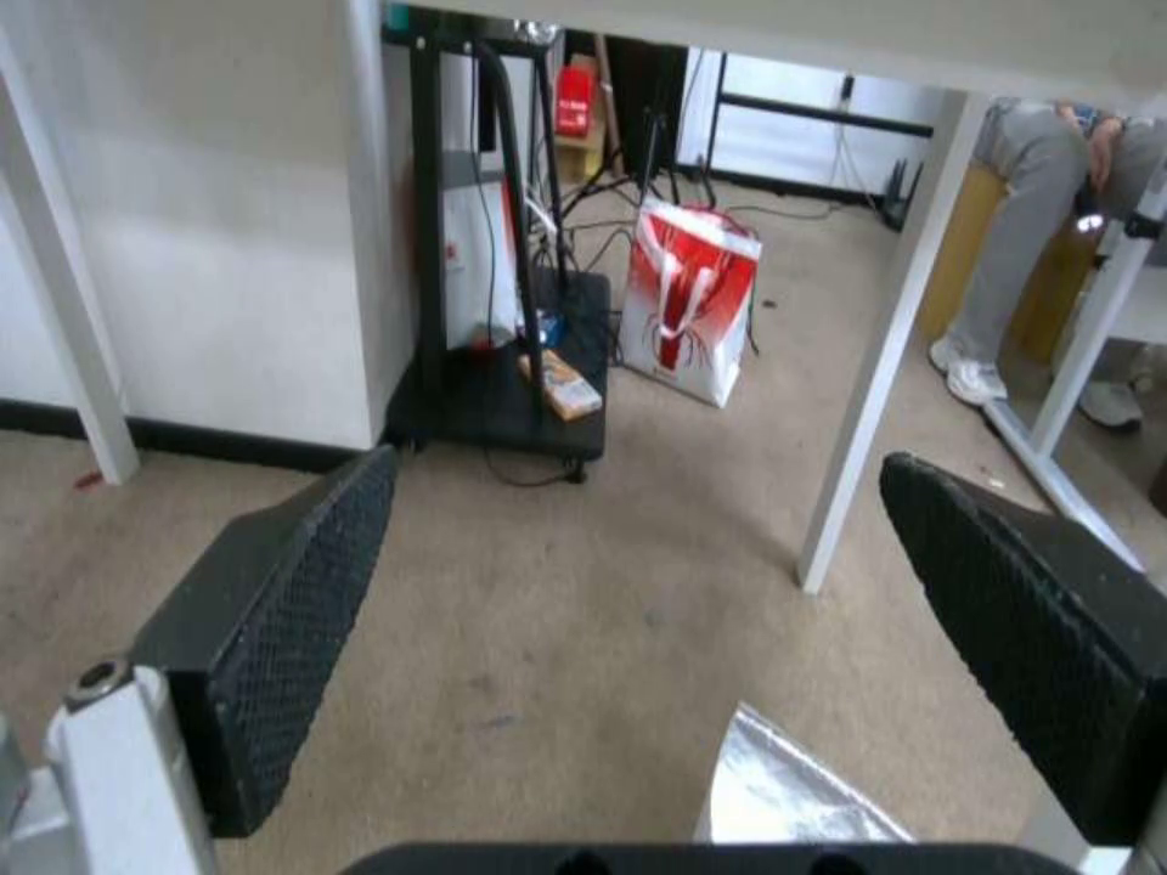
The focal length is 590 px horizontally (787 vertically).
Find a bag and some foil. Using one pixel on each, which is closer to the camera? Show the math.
Bag: pixel (694, 259), depth ≈ 130.8 cm
Foil: pixel (772, 797), depth ≈ 46.9 cm
Comparison: 46.9 < 130.8
Closer to the camera: foil
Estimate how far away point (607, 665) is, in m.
0.874
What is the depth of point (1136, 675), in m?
0.070
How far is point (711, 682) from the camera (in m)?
0.876
